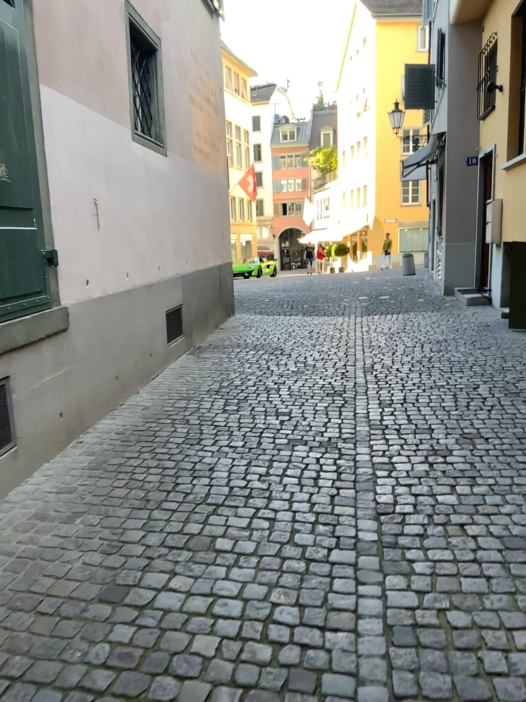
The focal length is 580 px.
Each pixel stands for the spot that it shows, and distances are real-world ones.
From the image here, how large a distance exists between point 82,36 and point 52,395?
2483 millimetres

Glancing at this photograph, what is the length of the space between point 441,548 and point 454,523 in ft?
0.76

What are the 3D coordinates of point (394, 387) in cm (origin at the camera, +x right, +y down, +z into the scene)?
(112, 37, 492)

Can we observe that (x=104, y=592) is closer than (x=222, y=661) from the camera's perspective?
No

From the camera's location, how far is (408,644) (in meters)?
1.86

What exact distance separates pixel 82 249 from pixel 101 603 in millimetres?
2536

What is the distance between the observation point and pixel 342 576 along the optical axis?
224cm

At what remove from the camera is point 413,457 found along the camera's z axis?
338 centimetres

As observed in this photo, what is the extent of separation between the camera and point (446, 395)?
461 cm

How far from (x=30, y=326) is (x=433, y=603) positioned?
240 centimetres

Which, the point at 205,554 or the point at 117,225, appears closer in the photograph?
the point at 205,554

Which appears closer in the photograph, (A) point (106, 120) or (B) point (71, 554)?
(B) point (71, 554)

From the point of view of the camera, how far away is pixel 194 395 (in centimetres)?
475

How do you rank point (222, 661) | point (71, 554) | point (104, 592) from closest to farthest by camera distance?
point (222, 661), point (104, 592), point (71, 554)

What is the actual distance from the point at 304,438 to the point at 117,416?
139 cm

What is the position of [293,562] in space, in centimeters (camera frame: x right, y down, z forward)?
(13, 88, 234)

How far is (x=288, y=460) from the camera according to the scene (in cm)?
342

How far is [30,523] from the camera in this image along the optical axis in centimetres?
265

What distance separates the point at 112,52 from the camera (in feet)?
15.3

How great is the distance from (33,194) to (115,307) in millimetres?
1549

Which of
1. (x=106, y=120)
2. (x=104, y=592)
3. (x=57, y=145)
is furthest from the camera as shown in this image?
(x=106, y=120)

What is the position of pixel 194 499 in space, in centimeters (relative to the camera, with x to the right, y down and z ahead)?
(-33, 77, 291)

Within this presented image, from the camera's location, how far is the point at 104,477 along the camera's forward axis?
316cm
